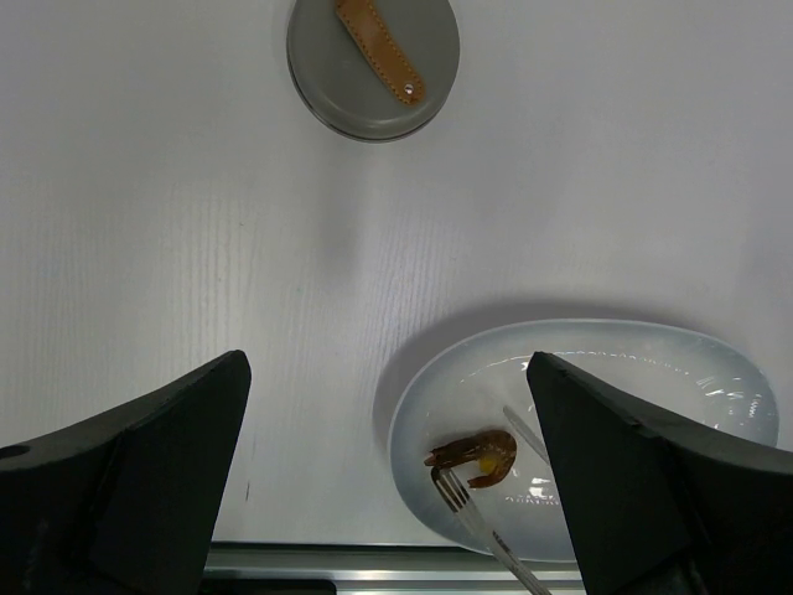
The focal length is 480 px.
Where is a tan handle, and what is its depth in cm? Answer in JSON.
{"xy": [409, 79], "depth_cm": 29.5}
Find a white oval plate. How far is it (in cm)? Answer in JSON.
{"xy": [682, 371], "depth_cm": 38.5}
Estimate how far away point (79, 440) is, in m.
0.08
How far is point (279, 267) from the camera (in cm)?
32.9
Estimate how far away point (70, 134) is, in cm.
29.3
